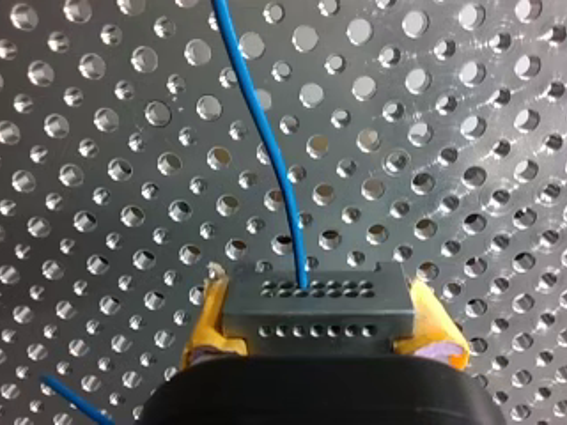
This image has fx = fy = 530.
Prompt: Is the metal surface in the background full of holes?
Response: Yes, the metal surface is covered in round holes.

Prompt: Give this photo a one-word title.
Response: Insertion

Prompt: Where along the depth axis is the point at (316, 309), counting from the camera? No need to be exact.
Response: That's 12 cm.

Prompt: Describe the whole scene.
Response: A grey block with two rows of small holes sits between two yellowish gripper fingers, above a dark rounded shape at the bottom edge. A blue wire runs down from the top of the picture to the block, and another piece of blue wire shows at the lower left. Behind everything is a shiny perforated metal surface.

